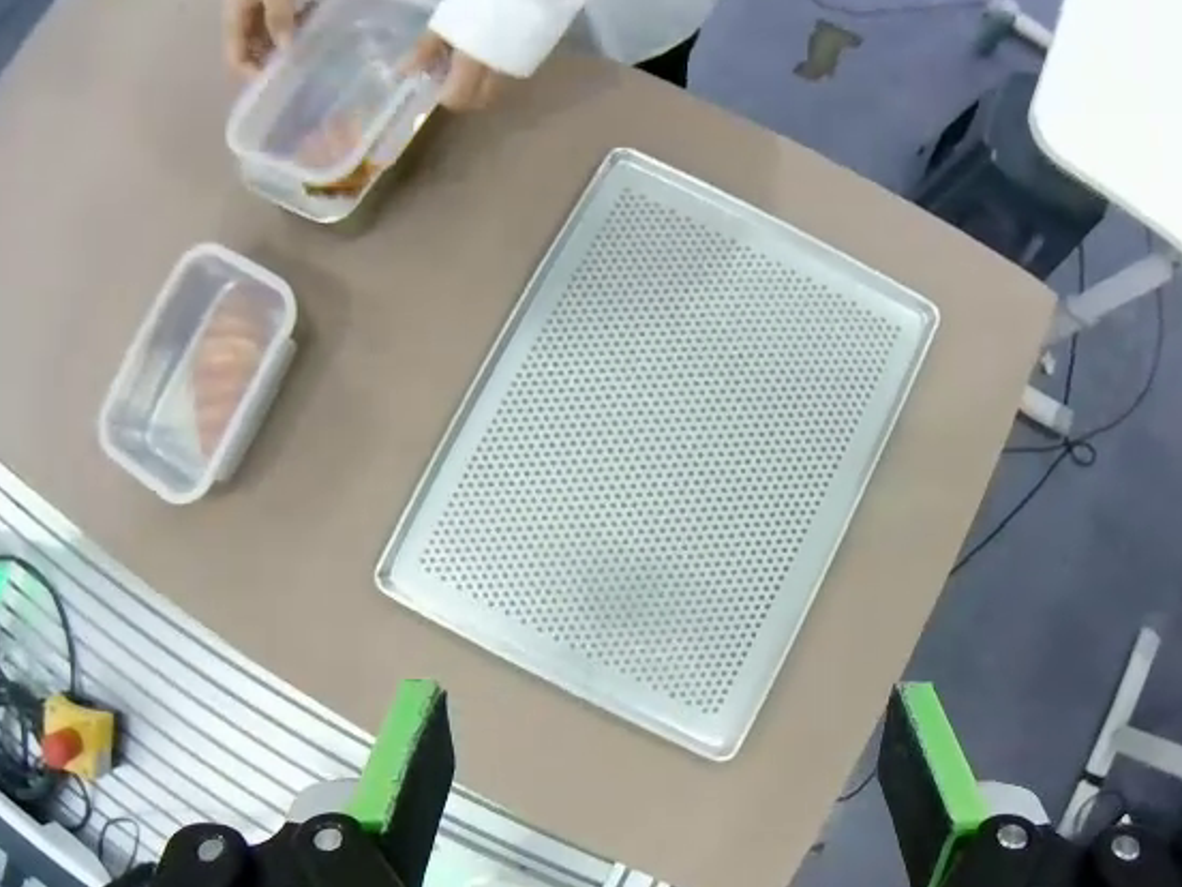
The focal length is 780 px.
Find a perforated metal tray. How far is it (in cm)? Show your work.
Pixel: (634, 500)
Edges: (547, 680), (775, 222)
Apparent size = sqrt((775 - 547)**2 + (680 - 222)**2) = 512 px
Physical size ~ 40.9 cm
Depth = focal length * physical size / apparent size = 780 * 40.9 / 512 = 62.3 cm
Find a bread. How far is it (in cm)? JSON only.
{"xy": [230, 348], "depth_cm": 54.3}
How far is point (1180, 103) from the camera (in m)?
0.669
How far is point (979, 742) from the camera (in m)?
1.470
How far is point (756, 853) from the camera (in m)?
0.569
